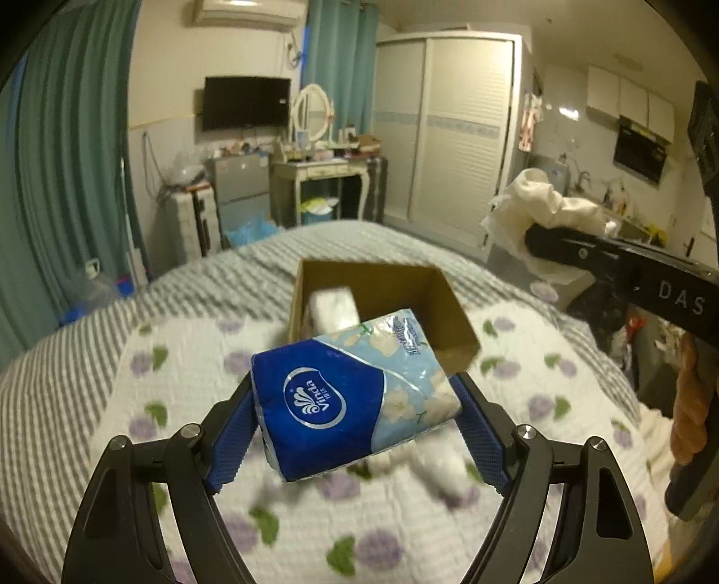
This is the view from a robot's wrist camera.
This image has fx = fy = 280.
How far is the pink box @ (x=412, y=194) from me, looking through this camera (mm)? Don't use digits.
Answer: Not in the image
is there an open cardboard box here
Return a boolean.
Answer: True
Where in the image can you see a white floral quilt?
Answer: (x=180, y=360)
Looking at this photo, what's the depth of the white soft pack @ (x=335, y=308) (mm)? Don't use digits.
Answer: Two hundred ninety-three millimetres
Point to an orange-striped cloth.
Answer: Orange-striped cloth not found
